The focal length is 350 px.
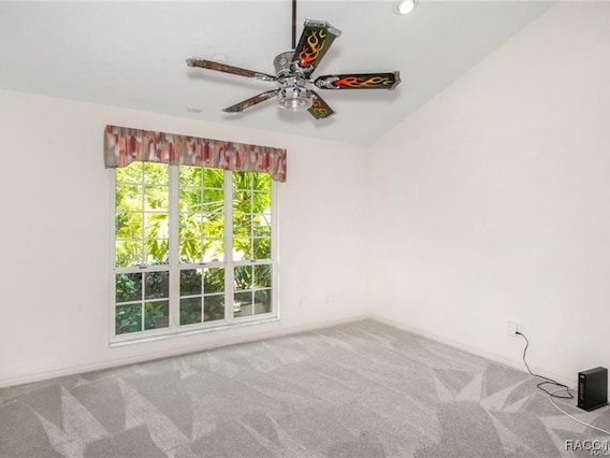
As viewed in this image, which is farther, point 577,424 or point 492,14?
point 492,14

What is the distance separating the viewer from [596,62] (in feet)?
9.80

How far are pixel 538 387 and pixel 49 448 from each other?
3.75m

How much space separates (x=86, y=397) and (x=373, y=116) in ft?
13.8

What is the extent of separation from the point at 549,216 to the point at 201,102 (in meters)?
3.55

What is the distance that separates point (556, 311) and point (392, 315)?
2084 millimetres

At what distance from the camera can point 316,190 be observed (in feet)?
16.2

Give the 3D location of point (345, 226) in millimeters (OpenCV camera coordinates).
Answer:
(587, -40, 5209)

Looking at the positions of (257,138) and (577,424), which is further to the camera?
(257,138)

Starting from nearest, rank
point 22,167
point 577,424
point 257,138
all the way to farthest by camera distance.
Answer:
point 577,424 → point 22,167 → point 257,138

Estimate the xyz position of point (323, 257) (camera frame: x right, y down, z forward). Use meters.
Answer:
(0.26, 0.40, 5.00)

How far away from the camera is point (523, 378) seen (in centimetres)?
328

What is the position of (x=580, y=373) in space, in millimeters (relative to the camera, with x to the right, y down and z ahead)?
(2089, 1096, 2727)

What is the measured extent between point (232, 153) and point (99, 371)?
2642mm

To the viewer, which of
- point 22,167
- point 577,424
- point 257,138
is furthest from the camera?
point 257,138

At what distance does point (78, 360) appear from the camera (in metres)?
3.37

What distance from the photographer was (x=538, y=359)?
3359mm

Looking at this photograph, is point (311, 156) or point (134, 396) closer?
point (134, 396)

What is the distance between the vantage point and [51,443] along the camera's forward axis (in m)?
2.28

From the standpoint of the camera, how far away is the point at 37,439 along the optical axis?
2330mm

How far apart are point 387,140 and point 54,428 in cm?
473

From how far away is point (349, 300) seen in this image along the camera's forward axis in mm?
5234

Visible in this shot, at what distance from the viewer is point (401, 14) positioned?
3.00 meters
